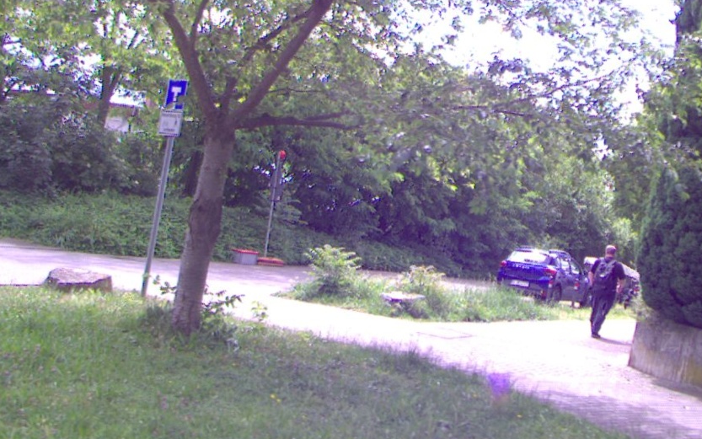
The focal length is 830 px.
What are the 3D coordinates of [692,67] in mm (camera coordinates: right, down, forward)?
(3847, -1654, 8983)

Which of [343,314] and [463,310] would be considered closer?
[343,314]

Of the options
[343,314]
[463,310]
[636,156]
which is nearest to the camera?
[636,156]

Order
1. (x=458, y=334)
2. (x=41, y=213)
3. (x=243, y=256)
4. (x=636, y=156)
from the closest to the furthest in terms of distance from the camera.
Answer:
(x=636, y=156) < (x=458, y=334) < (x=41, y=213) < (x=243, y=256)

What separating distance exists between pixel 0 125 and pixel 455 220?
16.8m

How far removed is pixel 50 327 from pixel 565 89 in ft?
18.6

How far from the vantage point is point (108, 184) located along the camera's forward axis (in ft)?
73.7

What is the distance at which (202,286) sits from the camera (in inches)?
326

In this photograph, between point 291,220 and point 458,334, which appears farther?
point 291,220

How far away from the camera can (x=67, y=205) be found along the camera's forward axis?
2010 centimetres

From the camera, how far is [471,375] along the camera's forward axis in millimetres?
8346

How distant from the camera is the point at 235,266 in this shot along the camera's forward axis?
70.7 feet

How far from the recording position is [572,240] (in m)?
44.5

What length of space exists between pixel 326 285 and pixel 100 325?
24.9 ft

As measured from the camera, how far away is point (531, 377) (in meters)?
9.68

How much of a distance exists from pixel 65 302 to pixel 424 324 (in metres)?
5.67

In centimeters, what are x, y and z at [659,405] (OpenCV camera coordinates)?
(330, 192, 852)

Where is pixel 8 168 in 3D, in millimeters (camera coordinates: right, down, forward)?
(-8209, -1181, 21597)

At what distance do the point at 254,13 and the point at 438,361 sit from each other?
4.18 metres

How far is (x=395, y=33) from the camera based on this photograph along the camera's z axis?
849 cm

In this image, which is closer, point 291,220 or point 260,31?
point 260,31

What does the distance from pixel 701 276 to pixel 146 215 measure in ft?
47.6

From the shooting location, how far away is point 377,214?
1240 inches
